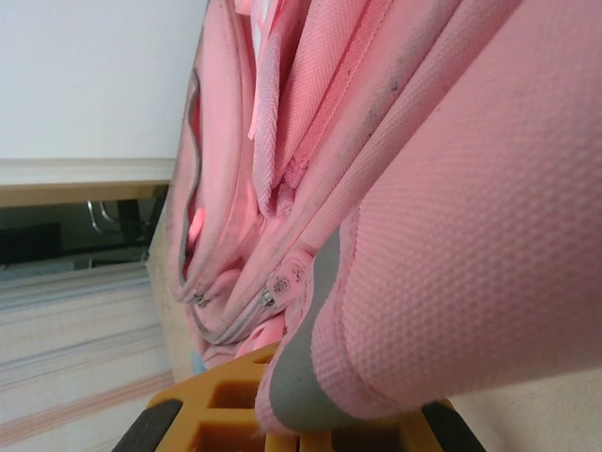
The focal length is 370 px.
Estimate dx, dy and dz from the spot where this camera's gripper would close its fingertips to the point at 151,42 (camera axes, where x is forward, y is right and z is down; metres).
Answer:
(0.354, -0.180, -0.254)

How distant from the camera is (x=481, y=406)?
204 millimetres

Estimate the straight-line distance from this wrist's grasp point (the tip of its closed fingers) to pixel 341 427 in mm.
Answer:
37

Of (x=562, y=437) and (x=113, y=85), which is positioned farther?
(x=113, y=85)

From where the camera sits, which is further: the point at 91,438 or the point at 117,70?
the point at 91,438

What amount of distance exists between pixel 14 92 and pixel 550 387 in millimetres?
575

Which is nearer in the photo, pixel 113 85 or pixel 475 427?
pixel 475 427

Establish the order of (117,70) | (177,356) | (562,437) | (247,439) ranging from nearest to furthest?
(247,439) → (562,437) → (117,70) → (177,356)

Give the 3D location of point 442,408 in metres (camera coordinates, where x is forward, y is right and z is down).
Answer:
(0.062, 0.024, 0.031)

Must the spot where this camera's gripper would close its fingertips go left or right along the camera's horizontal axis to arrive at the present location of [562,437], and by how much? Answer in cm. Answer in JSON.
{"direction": "right", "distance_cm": 12.3}

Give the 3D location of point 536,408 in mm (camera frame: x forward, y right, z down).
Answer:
(181, 117, 91)

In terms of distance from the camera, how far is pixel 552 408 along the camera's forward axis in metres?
0.175

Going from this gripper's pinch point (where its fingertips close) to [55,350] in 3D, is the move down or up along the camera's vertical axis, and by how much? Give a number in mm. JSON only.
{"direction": "down", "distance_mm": 208}

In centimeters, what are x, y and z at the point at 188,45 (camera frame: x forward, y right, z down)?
(46.9, -14.0, -22.6)

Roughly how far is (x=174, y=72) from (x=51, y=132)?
0.623 ft

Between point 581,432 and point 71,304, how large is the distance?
0.835m

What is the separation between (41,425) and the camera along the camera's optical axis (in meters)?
0.640

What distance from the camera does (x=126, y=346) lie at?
2.496 ft

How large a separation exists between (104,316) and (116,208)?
2327 millimetres

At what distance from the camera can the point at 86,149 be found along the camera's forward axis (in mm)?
561

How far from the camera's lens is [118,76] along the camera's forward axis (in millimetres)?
471

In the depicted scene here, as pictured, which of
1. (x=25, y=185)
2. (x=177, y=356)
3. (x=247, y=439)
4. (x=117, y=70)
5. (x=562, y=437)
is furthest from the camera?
(x=177, y=356)

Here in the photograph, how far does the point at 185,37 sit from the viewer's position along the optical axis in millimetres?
458

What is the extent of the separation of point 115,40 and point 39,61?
8.5 centimetres

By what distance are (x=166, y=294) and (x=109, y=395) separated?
0.220 m

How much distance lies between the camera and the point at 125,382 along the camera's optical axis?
72.7 centimetres

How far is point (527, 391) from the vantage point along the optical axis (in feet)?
0.600
